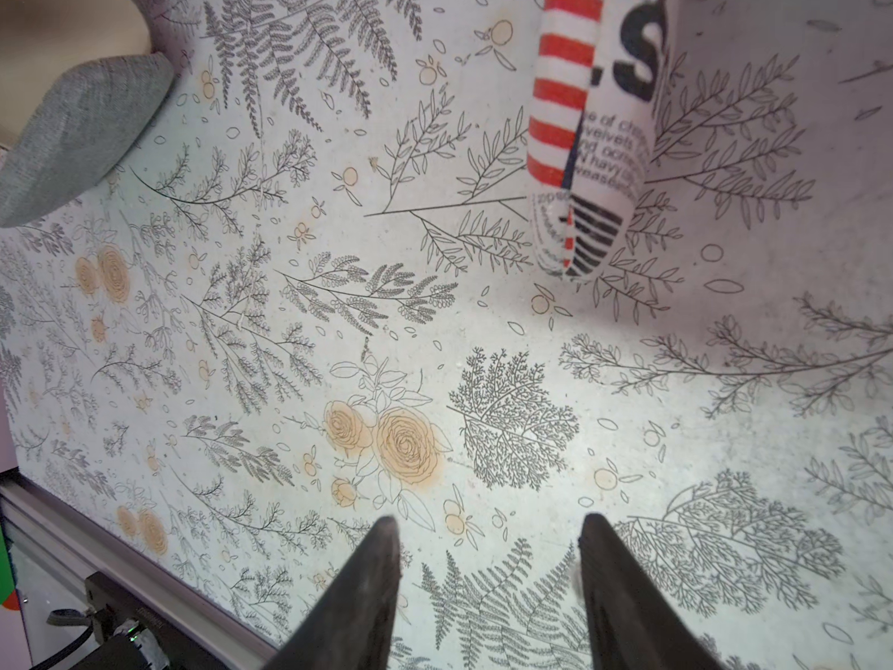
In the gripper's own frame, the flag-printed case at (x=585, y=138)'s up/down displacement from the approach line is 8 cm up.
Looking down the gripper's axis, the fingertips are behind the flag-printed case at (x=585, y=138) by 4 cm.
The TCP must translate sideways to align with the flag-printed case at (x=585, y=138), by 2 cm to the right.
